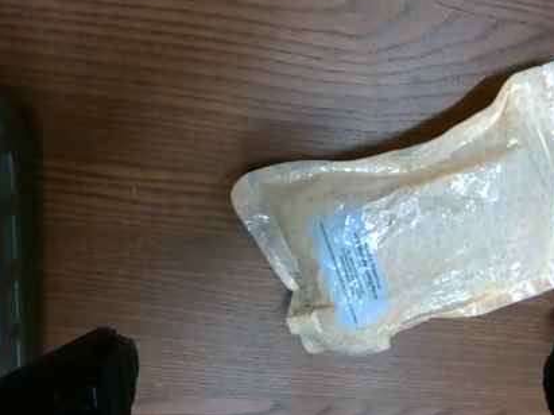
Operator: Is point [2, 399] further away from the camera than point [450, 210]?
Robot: no
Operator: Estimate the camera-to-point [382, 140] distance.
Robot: 27.6cm
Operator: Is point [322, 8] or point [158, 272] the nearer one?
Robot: point [322, 8]
